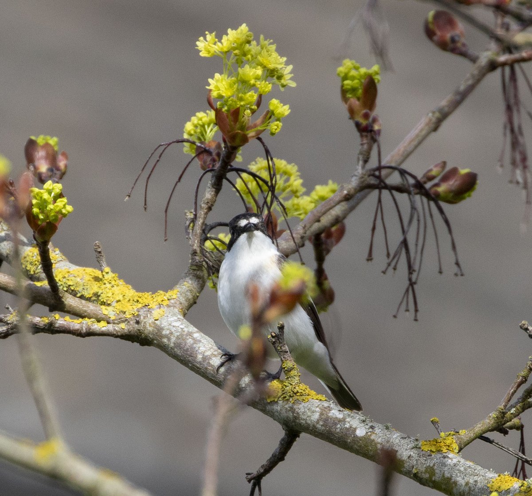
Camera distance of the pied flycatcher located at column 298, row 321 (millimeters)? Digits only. 573
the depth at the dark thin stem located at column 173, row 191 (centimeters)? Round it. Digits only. 46
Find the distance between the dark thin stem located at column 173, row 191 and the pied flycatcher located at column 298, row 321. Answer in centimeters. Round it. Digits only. 15
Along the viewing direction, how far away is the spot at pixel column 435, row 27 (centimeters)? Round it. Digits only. 45
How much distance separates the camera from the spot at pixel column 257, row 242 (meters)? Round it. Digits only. 0.56
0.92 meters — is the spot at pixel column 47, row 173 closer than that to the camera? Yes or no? yes
